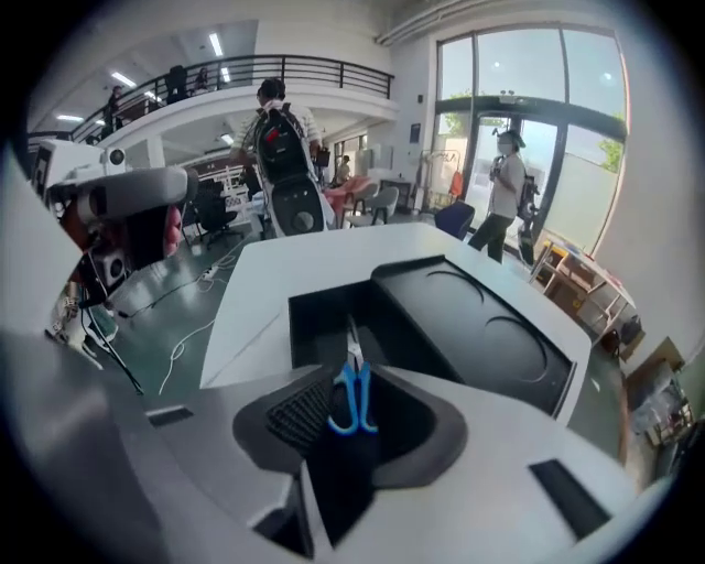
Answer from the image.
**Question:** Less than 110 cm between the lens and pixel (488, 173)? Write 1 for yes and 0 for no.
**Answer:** 0

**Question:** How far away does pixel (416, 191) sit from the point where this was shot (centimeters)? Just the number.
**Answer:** 342.1

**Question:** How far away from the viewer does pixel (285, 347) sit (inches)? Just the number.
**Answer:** 8.5

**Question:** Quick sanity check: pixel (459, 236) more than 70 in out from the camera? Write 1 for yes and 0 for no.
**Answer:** 0

